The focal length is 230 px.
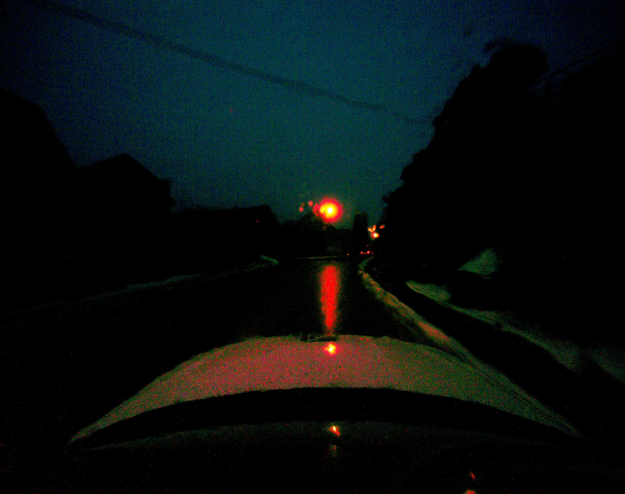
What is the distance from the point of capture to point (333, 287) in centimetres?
939

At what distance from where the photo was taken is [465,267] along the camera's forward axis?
629cm

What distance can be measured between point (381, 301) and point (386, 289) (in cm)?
163

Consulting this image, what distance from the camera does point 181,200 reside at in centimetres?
1272

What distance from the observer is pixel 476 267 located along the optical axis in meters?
5.90

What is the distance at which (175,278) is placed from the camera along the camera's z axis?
35.0ft

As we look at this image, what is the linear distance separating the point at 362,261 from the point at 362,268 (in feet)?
32.6

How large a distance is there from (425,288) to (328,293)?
3.47 metres

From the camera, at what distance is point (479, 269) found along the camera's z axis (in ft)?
18.9

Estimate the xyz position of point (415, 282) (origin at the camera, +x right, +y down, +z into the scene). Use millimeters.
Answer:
(3925, 1455, 9356)

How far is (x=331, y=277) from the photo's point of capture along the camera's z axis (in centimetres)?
1264

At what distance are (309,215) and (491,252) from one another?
48.9 m

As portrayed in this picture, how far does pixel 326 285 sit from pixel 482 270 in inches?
219

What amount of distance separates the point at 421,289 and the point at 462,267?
2.12m

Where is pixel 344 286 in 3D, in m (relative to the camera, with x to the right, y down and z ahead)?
(1.13, 1.65, 9.48)

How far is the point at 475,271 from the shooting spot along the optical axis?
575 cm

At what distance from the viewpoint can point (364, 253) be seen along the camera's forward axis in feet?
154

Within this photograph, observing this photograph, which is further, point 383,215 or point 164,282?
point 383,215

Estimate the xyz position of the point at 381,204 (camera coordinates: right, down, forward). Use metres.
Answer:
(3.04, -1.93, 11.05)
